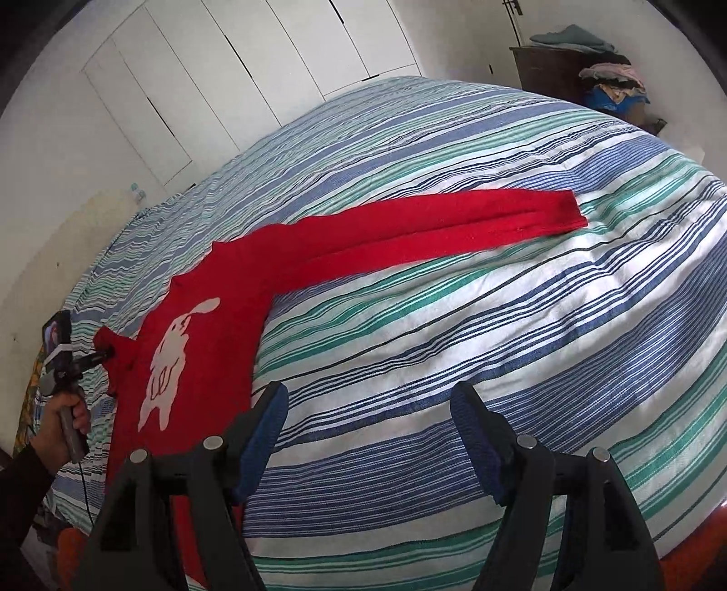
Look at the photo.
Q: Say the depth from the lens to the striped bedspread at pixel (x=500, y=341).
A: 161 millimetres
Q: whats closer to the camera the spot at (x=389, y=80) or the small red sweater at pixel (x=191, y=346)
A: the small red sweater at pixel (x=191, y=346)
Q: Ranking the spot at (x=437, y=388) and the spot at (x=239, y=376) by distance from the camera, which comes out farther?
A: the spot at (x=239, y=376)
